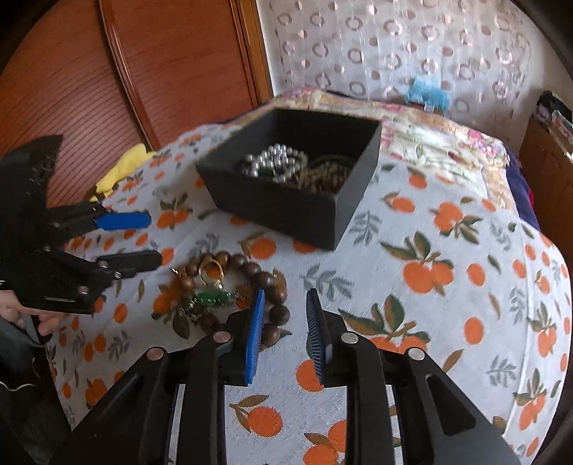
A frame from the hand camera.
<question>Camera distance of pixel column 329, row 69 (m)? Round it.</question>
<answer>Close to 1.49 meters.</answer>
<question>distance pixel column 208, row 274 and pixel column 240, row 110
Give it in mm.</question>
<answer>1218 millimeters</answer>
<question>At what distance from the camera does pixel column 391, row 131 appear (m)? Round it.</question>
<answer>Depth: 0.81 meters.</answer>
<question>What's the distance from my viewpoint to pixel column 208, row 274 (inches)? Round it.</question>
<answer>About 7 inches.</answer>
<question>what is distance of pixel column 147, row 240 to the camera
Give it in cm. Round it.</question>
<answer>Maybe 21 centimeters.</answer>
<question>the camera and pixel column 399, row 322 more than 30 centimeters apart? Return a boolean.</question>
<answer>False</answer>
